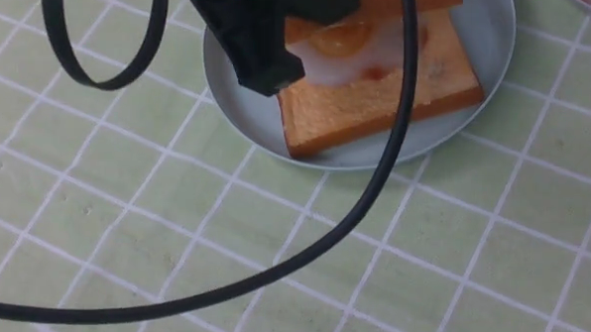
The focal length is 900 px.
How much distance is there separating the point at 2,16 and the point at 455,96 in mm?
315

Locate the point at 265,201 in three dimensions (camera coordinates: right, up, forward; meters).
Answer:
(-0.017, -0.020, 0.509)

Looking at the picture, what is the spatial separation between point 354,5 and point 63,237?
219 millimetres

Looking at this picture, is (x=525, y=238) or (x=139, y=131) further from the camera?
(x=139, y=131)

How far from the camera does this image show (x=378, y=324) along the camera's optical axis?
46.4 centimetres

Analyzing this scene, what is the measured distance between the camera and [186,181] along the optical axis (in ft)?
1.724

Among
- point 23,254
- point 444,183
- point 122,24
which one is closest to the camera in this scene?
point 444,183

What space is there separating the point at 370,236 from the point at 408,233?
0.067 ft

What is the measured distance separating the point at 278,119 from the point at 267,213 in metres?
0.058

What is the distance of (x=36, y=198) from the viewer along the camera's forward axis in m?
0.542

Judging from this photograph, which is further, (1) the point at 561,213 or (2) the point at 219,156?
(2) the point at 219,156

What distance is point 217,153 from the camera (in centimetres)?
53.0

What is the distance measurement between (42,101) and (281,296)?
208mm

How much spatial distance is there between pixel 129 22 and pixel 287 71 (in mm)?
257

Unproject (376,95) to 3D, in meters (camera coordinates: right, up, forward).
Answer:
(0.045, 0.040, 0.501)

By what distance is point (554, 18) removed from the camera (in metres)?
0.523

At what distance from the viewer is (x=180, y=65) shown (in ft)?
1.848

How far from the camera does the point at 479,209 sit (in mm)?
479

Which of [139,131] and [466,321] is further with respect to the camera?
[139,131]

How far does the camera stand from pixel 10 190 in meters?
0.549

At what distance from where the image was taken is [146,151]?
21.31 inches

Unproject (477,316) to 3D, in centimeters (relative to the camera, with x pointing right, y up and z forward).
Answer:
(9.2, -7.6, 45.4)

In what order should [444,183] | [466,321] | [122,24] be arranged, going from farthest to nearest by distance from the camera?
[122,24], [444,183], [466,321]
